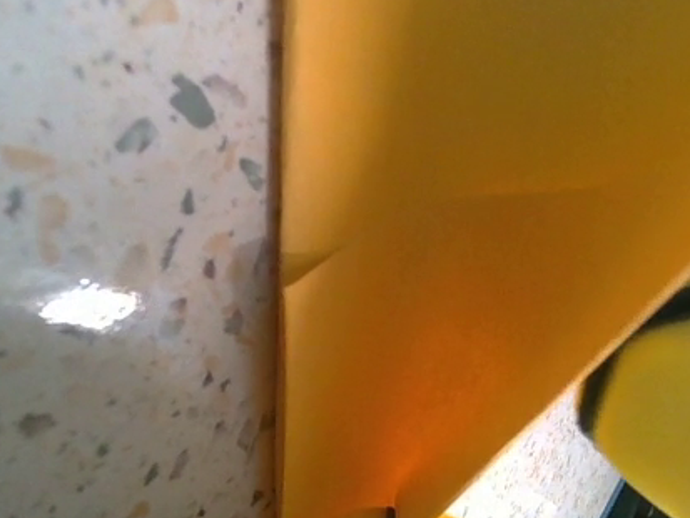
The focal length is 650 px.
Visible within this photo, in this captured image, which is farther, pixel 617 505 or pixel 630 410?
pixel 617 505

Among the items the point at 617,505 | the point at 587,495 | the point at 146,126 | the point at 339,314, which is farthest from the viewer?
the point at 617,505

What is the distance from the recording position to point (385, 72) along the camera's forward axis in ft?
0.209

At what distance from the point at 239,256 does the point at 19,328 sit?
2.1cm

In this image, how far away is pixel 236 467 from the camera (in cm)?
7.1

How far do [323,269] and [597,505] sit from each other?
12.28 inches

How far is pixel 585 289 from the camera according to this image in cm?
6.0

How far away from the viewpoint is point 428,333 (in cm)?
7.3

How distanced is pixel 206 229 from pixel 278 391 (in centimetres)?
2.3

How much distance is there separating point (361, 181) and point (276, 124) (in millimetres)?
10

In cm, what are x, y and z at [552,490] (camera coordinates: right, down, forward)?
(7.1, 8.0, 21.5)

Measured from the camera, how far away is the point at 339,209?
68 millimetres

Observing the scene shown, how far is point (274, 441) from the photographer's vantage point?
0.076 m

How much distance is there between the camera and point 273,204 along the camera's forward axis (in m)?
0.065

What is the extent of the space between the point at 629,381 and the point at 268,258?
0.127 ft

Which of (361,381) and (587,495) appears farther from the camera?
(587,495)

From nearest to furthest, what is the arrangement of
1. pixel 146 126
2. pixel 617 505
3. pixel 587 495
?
pixel 146 126 < pixel 587 495 < pixel 617 505

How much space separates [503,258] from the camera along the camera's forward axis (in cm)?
6.7

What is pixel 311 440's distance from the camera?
0.076m

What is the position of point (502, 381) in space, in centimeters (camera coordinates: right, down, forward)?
(1.7, 1.3, 6.9)

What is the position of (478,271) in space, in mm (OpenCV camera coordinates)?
(14, 1, 68)

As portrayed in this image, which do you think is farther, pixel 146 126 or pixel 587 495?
pixel 587 495
